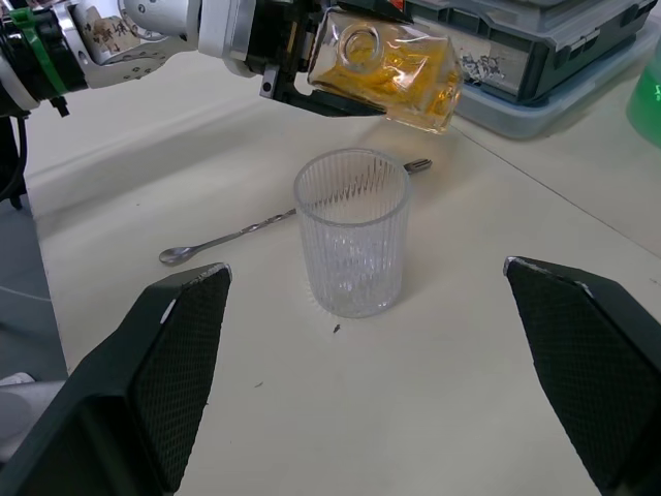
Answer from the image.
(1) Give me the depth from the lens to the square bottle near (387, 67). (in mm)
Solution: 236
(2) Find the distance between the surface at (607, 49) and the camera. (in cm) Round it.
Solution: 41
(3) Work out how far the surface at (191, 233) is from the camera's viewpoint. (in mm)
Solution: 339
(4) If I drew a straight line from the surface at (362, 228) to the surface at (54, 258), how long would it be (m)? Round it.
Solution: 0.27
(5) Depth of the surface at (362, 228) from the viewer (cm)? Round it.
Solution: 21
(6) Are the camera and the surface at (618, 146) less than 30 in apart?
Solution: yes
